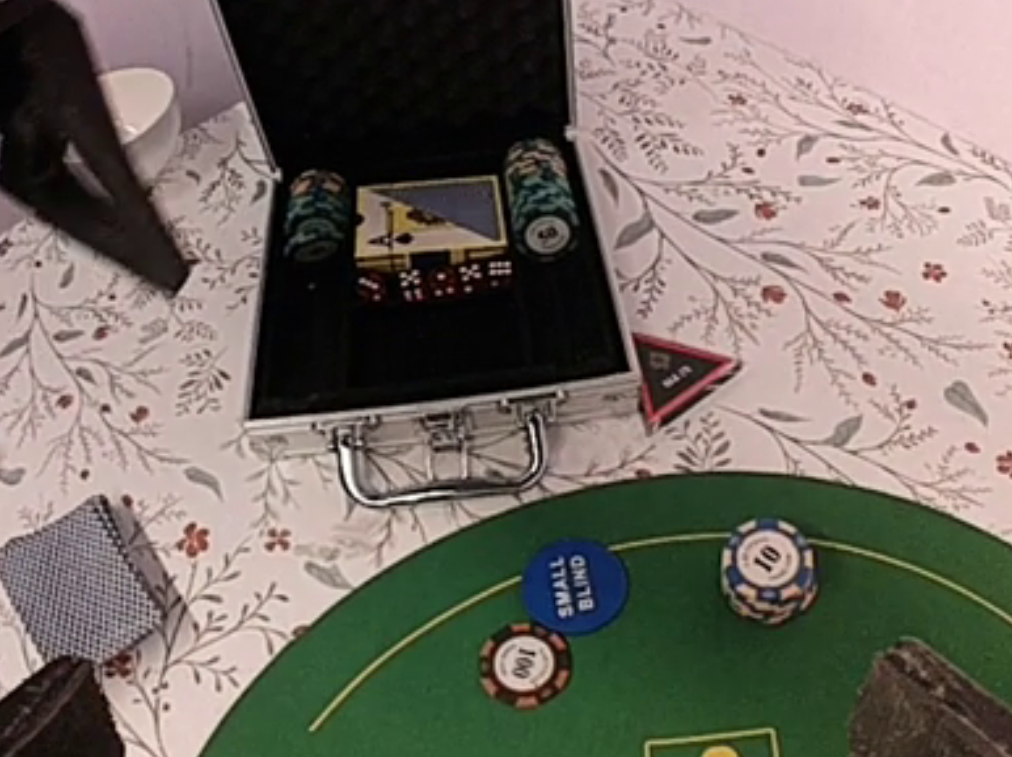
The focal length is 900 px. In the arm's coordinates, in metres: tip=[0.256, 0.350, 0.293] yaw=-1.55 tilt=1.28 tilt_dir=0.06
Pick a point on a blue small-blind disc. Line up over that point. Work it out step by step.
Blue small-blind disc: pixel (578, 580)
Spot straight below the gripper: below the picture
Gap right in the picture ≈ 0.013 m
Gap up in the picture ≈ 0.154 m
Picture right, in the arm's axes = (cos(yaw), sin(yaw)) = (cos(-1.55), sin(-1.55)) = (0.021, -1.000)
Picture up, in the arm's axes = (-sin(yaw), cos(yaw)) = (1.000, 0.021)
Move = gap right × picture right + gap up × picture up = 0.013 × (0.021, -1.000) + 0.154 × (1.000, 0.021) = (0.154, -0.010) m
Goal = tip + move = (0.256, 0.350) + (0.154, -0.010) = (0.410, 0.340) m
Length of the move = √(0.154² + (-0.010)²) = 0.154 m
Lined up already (within 0.02 m)? 0.154 ≥ 0.02, so no
